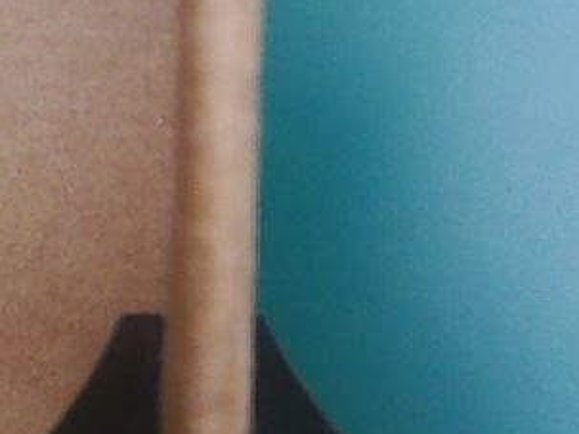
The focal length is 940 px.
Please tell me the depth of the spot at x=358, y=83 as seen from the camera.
12.4 inches

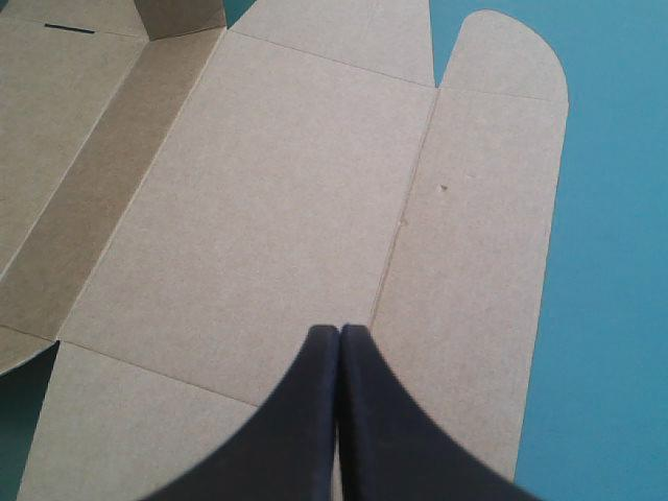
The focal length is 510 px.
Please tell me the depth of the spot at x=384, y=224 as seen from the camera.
12.5 inches

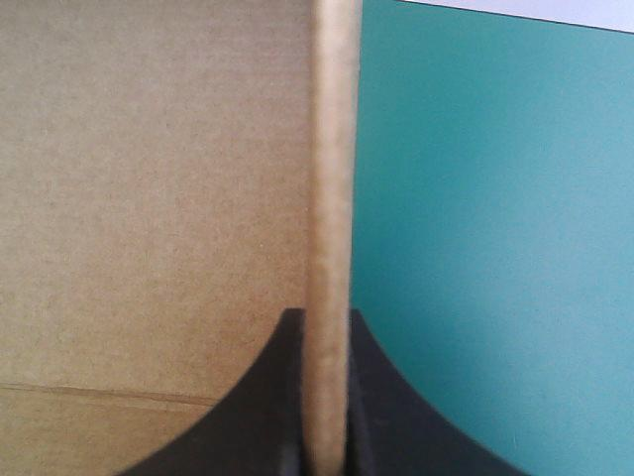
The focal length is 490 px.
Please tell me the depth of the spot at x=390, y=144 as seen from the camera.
18.8 inches

